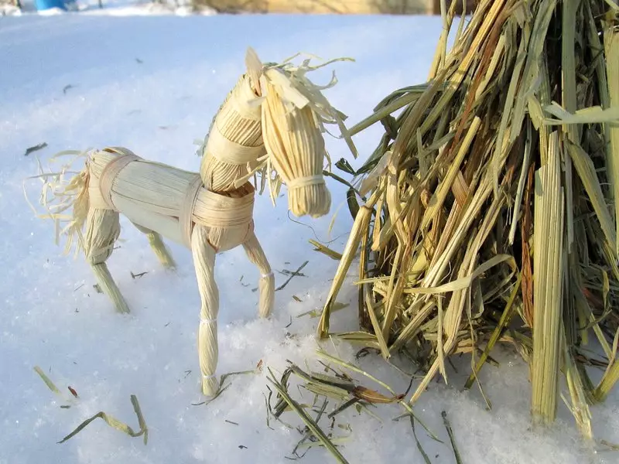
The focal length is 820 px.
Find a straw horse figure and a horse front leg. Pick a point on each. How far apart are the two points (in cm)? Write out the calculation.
Straw horse figure: at (209, 195), depth ≈ 38.8 cm
Horse front leg: at (206, 308), depth ≈ 39.8 cm
Difference in the image plane ≈ 5.4 cm
Depth difference = 39.8 - 38.8 = 1.0 cm
Straight-line distance = √(difference in the image plane² + depth difference²) = √(5.4² + 1.0²) = 5.5 cm
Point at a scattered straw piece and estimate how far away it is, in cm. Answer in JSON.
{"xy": [117, 423], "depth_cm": 39.9}
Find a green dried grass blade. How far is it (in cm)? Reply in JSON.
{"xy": [548, 283], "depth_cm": 36.6}
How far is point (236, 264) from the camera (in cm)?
50.2
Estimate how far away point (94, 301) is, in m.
0.478
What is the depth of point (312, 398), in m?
0.407
